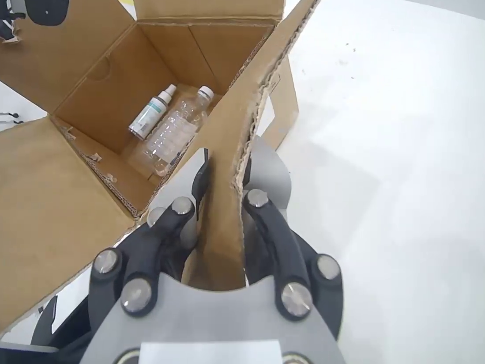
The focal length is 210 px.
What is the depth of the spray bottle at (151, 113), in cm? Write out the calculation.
Actual size ≈ 13.3 cm
Edges: (135, 134), (174, 85)
Size in the image = √((174 − 135)² + (134 − 85)²) = 63 px
Distance = focal length × actual size / size in the image = 210 × 13.3 / 63 = 44.3 cm
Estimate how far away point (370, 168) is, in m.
0.265
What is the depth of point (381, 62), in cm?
32.2
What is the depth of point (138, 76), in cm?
41.0
